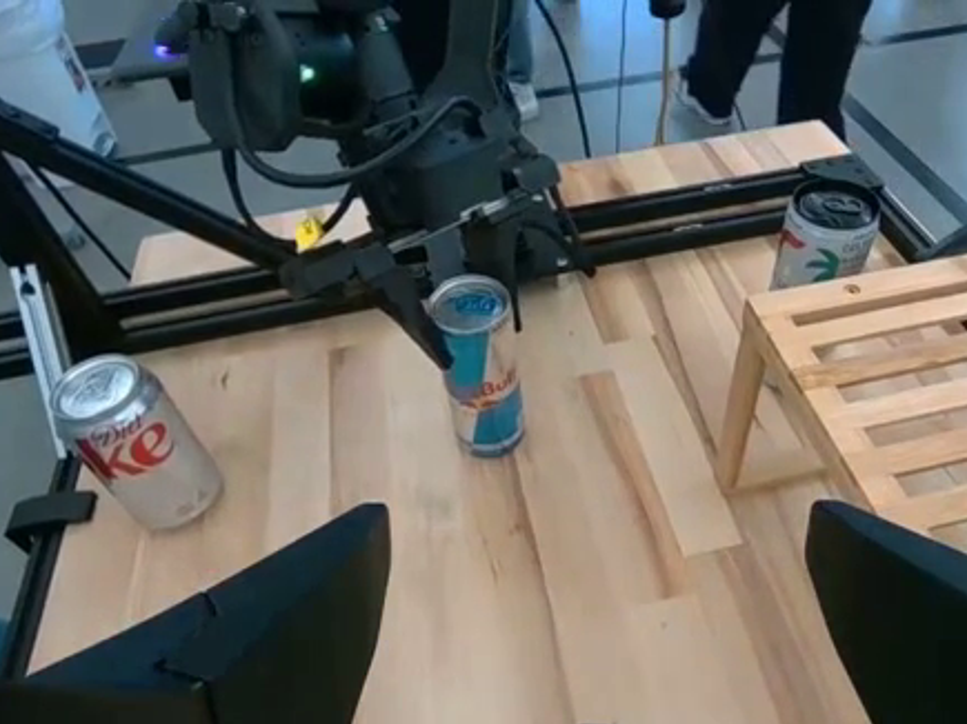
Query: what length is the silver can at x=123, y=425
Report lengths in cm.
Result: 12.9
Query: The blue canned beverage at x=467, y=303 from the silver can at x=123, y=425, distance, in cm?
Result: 22.4
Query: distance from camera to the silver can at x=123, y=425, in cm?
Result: 44.0
